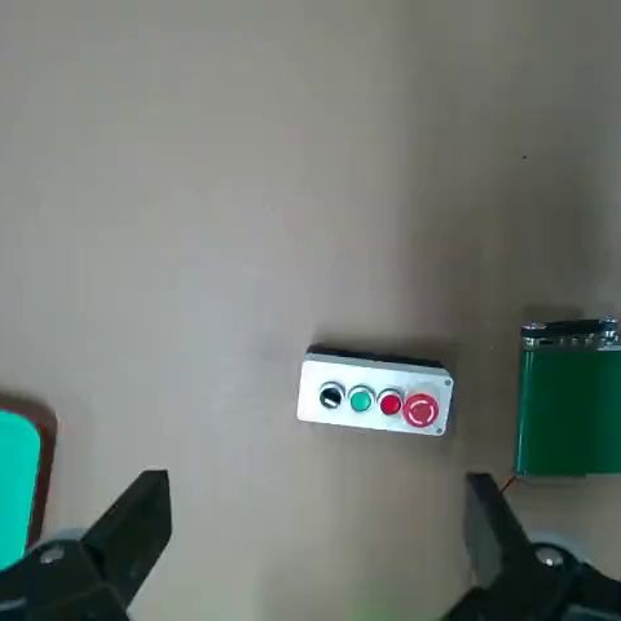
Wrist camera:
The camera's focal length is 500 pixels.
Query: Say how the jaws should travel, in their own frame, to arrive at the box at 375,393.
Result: Right by 0.033m, down by 0.085m, forward by 0.396m
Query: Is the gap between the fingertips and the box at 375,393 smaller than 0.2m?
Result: Nope
